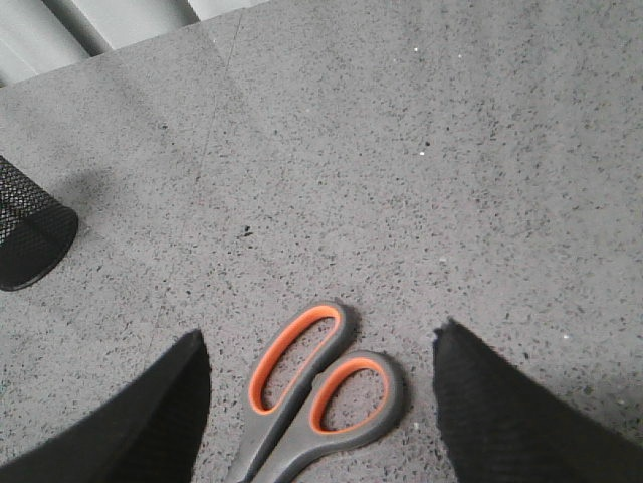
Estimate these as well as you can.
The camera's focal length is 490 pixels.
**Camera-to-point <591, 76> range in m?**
0.303 m

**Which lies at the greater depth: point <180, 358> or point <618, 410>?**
point <618, 410>

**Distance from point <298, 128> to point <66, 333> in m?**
0.220 m

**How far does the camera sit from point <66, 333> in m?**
0.340 m

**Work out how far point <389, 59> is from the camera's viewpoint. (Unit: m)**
0.386 m

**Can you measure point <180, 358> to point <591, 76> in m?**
0.305 m

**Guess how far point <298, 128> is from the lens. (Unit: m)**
0.378 m

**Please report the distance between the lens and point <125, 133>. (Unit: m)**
0.468 m

